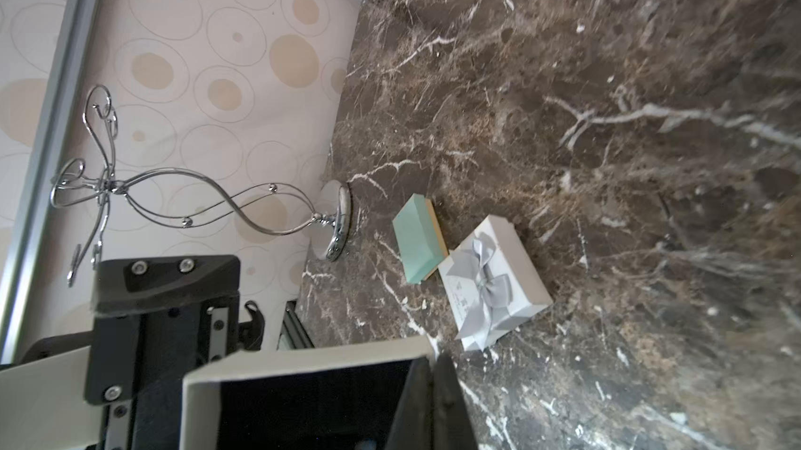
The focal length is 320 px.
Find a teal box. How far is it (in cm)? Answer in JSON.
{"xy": [419, 235], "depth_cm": 34.4}
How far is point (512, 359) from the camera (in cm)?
26.3
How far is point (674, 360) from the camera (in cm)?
18.1
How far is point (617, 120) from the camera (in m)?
0.229
